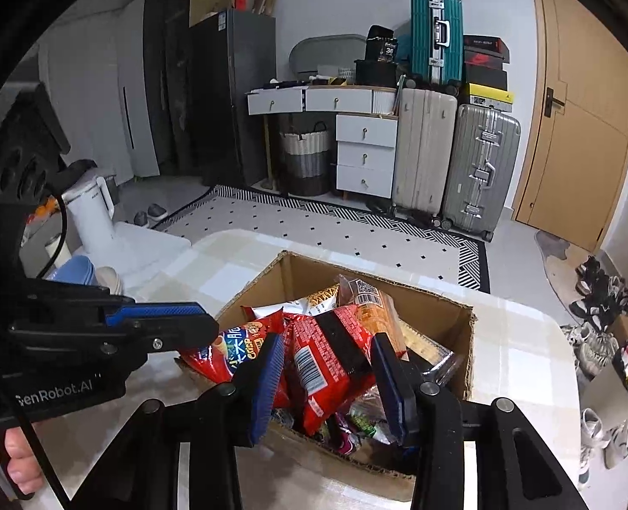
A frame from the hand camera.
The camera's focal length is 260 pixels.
The surface at (146, 119) lies at roughly 241 cm from the camera.
Of the surface at (507, 459) and the surface at (176, 413), the one farther from the camera is the surface at (176, 413).
The distance between the lens and the surface at (355, 242) is 144 cm.
Seen from the camera, of the surface at (350, 65) and the surface at (187, 106) the further one is the surface at (187, 106).
The depth of the surface at (515, 205) is 165 cm.
The vector from the surface at (146, 119) to the surface at (515, 205) has a length of 401 cm.
The surface at (187, 106) and the surface at (176, 413) are 279 cm apart.
